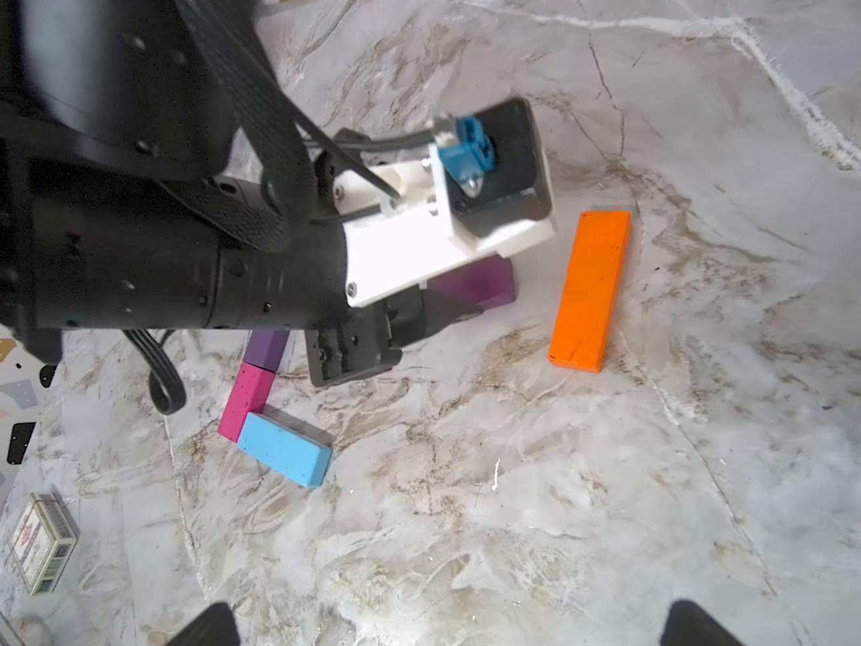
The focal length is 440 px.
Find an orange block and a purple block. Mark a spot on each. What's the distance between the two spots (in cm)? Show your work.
Orange block: at (577, 348), depth ≈ 24.8 cm
Purple block: at (268, 359), depth ≈ 36.6 cm
Offset across the image ≈ 22.4 cm
Depth offset = 36.6 − 24.8 = 11.8 cm
Total distance = √(offset across the image² + depth offset²) = √(22.4² + 11.8²) = 25.3 cm
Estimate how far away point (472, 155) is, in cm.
14.6
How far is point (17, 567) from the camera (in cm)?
45.9
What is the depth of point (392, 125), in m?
0.379
